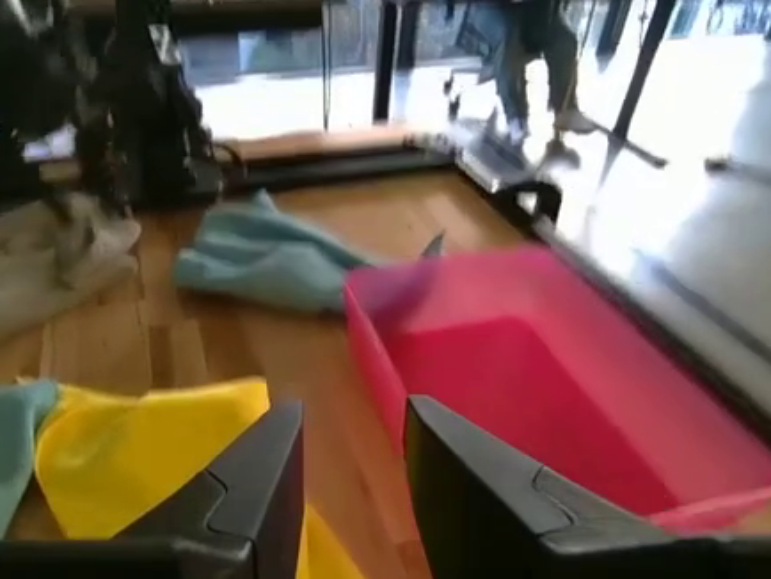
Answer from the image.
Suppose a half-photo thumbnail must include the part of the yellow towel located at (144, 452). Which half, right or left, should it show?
left
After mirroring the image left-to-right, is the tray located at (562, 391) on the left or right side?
left
